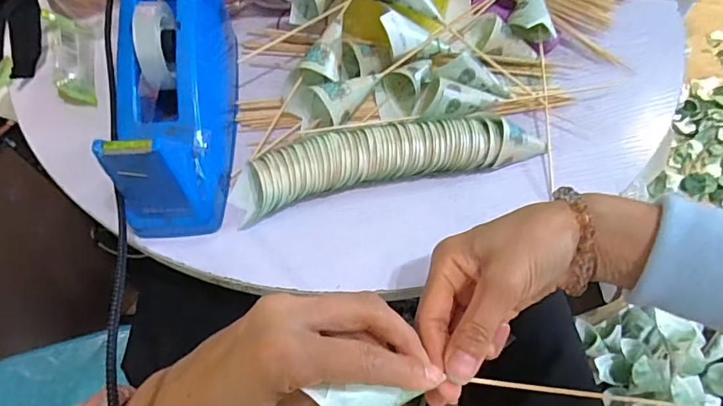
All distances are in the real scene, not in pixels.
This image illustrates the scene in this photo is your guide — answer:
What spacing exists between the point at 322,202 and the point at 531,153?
0.595 feet

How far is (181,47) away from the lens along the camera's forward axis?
358 mm

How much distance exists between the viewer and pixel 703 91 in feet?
4.477

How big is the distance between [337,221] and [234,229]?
0.269ft

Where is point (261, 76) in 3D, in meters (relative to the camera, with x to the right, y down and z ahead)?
(-0.095, -0.120, 0.455)

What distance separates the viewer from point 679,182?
1.213 m

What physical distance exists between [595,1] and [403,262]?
335mm

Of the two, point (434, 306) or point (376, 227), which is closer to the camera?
point (434, 306)

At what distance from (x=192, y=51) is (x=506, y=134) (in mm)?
253

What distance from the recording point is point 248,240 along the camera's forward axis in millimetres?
379

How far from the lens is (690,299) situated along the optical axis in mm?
262

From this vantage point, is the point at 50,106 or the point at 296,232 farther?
the point at 50,106

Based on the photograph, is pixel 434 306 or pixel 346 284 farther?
pixel 346 284

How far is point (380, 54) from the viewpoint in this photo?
0.430 m

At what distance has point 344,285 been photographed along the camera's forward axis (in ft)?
1.189

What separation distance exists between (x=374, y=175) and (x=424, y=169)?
0.039 metres

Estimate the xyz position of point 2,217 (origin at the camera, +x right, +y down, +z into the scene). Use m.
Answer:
(-0.494, 0.019, 0.661)

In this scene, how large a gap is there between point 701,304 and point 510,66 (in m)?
0.268

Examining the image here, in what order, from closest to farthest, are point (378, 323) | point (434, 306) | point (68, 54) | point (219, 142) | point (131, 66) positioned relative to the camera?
1. point (378, 323)
2. point (434, 306)
3. point (131, 66)
4. point (219, 142)
5. point (68, 54)

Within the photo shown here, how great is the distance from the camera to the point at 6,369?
0.589m

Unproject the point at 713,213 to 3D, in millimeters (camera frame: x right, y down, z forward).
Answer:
(190, 6, 259)

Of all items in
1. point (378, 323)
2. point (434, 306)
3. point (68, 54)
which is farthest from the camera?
point (68, 54)

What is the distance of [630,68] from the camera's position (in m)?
0.454
